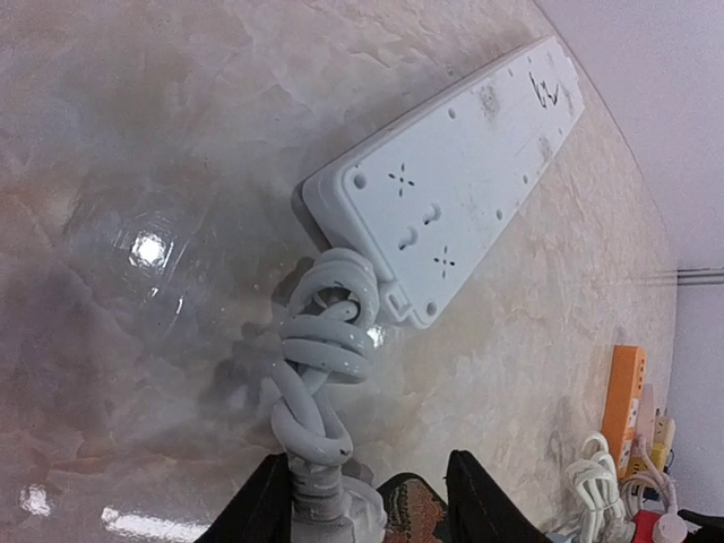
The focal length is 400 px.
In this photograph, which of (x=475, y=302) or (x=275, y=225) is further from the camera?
(x=475, y=302)

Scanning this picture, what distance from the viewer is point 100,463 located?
11.1cm

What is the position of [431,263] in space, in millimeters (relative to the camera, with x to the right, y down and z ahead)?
(29, -4, 170)

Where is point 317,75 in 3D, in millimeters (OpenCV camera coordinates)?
(-22, -94, 175)

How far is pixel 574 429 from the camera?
331 mm

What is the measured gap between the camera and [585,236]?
0.352 meters

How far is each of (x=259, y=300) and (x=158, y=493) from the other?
88mm

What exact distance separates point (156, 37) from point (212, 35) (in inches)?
0.98

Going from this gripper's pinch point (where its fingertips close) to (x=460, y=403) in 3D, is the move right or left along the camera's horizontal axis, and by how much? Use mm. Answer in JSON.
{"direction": "right", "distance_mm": 57}

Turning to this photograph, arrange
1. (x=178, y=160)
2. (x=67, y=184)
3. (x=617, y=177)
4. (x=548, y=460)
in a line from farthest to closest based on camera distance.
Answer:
(x=617, y=177) → (x=548, y=460) → (x=178, y=160) → (x=67, y=184)

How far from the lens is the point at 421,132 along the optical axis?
0.551 feet

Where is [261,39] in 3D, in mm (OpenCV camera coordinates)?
(-46, -107, 158)

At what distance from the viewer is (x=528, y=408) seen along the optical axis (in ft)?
0.900

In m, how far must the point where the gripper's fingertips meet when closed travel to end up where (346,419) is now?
0.084

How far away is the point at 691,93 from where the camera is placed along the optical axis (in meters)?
0.361

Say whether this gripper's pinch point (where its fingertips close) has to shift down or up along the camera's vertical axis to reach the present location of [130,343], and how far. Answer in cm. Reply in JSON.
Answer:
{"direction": "up", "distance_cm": 2.6}

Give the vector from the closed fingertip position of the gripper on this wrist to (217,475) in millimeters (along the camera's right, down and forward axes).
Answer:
(-59, 30, 44)

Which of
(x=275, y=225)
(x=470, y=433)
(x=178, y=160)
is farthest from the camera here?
(x=470, y=433)

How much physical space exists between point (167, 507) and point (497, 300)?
0.219 metres

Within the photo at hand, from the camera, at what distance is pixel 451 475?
93mm

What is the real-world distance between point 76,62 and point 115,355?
11.2 centimetres

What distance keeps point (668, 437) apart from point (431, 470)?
0.527 metres

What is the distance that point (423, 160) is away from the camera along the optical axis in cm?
16.8

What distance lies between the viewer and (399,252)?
0.521 feet

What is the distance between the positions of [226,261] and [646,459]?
49.4cm

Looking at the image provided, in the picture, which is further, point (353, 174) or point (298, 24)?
point (298, 24)

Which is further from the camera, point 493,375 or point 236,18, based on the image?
point 493,375
